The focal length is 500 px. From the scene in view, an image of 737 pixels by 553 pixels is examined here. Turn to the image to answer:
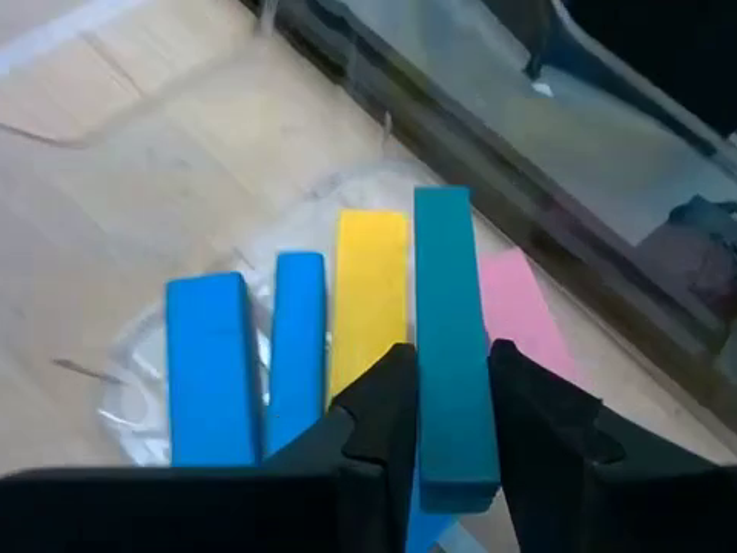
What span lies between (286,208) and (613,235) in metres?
0.12

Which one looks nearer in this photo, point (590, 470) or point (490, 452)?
point (590, 470)

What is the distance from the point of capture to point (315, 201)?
19.6cm

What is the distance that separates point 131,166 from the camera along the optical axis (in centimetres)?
19.9

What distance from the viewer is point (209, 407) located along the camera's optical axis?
5.88 inches

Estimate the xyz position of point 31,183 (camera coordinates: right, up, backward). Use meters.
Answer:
(-0.125, 0.035, -0.194)

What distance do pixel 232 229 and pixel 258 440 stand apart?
0.08 m

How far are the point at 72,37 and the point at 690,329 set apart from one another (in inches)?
10.69

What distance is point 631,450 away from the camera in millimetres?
60

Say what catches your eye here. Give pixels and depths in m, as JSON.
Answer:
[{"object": "long teal block", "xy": [442, 332], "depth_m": 0.106}, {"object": "yellow block", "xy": [369, 284], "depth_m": 0.161}, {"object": "pink block", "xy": [516, 307], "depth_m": 0.160}]

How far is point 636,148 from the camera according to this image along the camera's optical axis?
0.19 metres

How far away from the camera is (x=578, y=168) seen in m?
0.19

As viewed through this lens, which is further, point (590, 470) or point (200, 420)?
point (200, 420)

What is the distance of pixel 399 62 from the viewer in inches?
7.89

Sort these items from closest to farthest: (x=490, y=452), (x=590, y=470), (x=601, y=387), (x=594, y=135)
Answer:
(x=590, y=470)
(x=490, y=452)
(x=601, y=387)
(x=594, y=135)

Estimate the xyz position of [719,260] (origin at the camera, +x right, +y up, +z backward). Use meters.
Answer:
(0.128, 0.006, -0.171)

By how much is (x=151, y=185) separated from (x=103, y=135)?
30 millimetres

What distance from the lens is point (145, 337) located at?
0.572 ft
